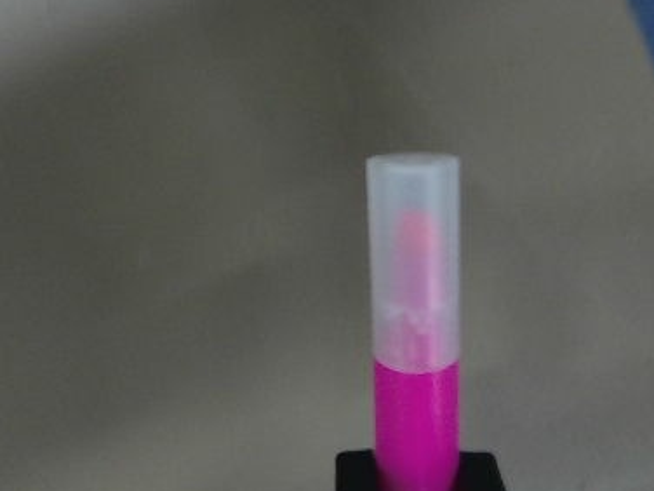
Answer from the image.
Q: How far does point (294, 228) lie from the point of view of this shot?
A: About 19.7 cm from the camera.
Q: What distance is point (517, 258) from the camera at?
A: Roughly 19.4 cm.
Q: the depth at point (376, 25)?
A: Maybe 18.2 cm.
